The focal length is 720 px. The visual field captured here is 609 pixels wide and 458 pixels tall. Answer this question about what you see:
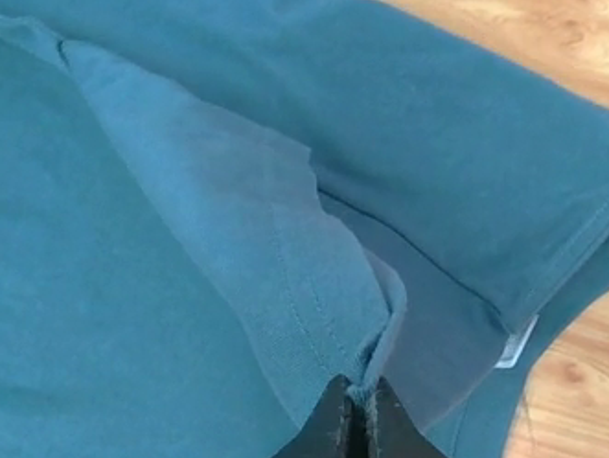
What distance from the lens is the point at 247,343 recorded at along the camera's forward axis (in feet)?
1.04

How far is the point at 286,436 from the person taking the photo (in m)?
0.31

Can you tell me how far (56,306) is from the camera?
1.082 ft

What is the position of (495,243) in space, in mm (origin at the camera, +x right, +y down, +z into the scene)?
(85, 7, 310)

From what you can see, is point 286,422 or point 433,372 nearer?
point 433,372

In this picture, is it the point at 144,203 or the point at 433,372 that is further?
the point at 144,203

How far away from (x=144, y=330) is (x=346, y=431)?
0.23 metres

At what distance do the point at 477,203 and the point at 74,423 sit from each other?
20.4 centimetres

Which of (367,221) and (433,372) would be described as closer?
(433,372)

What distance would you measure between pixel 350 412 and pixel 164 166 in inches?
7.46

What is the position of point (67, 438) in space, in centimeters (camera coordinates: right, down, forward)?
(-10.5, 9.3, 31.7)

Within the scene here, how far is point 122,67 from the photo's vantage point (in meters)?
0.33

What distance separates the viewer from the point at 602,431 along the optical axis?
0.29 meters

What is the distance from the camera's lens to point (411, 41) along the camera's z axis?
33.6cm

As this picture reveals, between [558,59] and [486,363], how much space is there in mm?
144

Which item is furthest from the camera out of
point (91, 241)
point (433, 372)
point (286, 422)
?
point (91, 241)

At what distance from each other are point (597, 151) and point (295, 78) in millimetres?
141

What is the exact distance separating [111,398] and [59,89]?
14.6 centimetres

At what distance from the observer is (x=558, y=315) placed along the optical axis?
30.2cm

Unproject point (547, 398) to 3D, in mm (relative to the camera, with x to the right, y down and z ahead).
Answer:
(105, 73, 296)

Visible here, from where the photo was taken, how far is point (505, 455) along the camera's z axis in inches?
11.54

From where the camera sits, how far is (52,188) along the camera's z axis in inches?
13.44

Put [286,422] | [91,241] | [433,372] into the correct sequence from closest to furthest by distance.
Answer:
[433,372]
[286,422]
[91,241]
